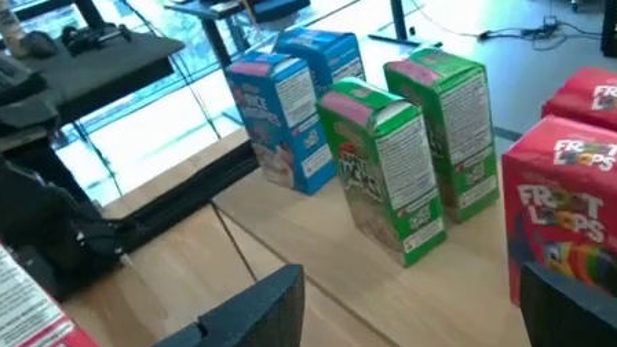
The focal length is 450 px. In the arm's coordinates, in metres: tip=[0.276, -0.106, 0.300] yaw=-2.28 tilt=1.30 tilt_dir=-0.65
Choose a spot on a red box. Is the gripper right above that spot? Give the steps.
Red box: at (601, 185)
Spot straight below the gripper: below the picture
Offset right in the picture ≈ 0.077 m
Offset up in the picture ≈ 0.079 m
Picture right, in the arm's axes = (cos(yaw), sin(yaw)) = (cos(-2.28), sin(-2.28)) = (-0.651, -0.759)
Picture up, in the arm's axes = (-sin(yaw), cos(yaw)) = (0.759, -0.651)
Move = offset right * picture right + offset up * picture up = 0.077 * (-0.651, -0.759) + 0.079 * (0.759, -0.651) = (0.010, -0.110) m
Goal = tip + move = (0.276, -0.106) + (0.010, -0.110) = (0.286, -0.216) m
Distance to move = sqrt(0.010^2 + (-0.110)^2) = 0.110 m
Lined up (within 0.02 m)? 0.110 >= 0.02, so no
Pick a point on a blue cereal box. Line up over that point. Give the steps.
Blue cereal box: at (270, 77)
Spot straight below the gripper: below the picture
Offset right in the picture ≈ -0.104 m
Offset up in the picture ≈ 0.273 m
Picture right, in the arm's axes = (cos(yaw), sin(yaw)) = (cos(-2.28), sin(-2.28)) = (-0.651, -0.759)
Picture up, in the arm's axes = (-sin(yaw), cos(yaw)) = (0.759, -0.651)
Move = offset right * picture right + offset up * picture up = -0.104 * (-0.651, -0.759) + 0.273 * (0.759, -0.651) = (0.275, -0.099) m
Goal = tip + move = (0.276, -0.106) + (0.275, -0.099) = (0.551, -0.205) m
Distance to move = sqrt(0.275^2 + (-0.099)^2) = 0.292 m
Lined up before moving (within 0.02 m)? 0.292 >= 0.02, so no
